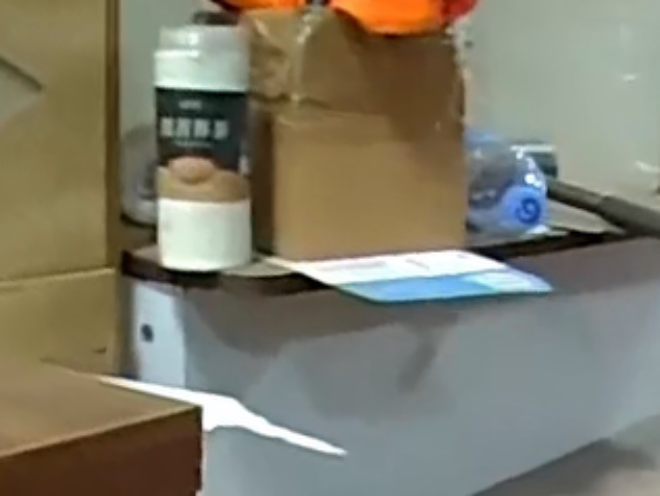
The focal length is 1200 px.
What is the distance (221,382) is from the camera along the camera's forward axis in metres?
0.84

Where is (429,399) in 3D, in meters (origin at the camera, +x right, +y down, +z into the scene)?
(0.086, 0.130, 1.032)

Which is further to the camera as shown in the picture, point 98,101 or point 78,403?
point 98,101

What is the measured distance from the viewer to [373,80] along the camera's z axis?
822 mm

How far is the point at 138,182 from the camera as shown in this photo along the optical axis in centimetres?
92.7

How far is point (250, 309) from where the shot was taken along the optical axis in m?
0.79

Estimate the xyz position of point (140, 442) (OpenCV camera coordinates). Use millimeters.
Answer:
(-72, 74, 460)

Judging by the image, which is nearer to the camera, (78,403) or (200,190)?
(78,403)

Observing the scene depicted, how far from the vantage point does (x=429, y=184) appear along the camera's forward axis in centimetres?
84.9

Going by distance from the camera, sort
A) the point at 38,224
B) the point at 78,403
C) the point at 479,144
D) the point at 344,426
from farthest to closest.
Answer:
the point at 479,144, the point at 344,426, the point at 38,224, the point at 78,403

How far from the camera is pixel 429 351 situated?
3.354 feet

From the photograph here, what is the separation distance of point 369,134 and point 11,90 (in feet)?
0.72

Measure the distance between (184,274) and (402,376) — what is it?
0.864 ft

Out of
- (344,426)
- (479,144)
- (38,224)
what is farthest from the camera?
(479,144)

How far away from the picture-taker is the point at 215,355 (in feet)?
2.71

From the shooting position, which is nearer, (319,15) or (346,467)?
(319,15)

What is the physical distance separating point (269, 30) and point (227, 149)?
0.09 meters

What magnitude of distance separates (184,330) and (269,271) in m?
0.08

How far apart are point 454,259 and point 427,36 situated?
5.98 inches

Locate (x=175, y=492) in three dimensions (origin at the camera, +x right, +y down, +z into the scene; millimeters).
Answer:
(-61, 97, 478)

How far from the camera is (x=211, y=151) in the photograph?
76.5 centimetres

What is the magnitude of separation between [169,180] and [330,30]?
0.469ft

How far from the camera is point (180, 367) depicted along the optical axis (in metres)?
0.83
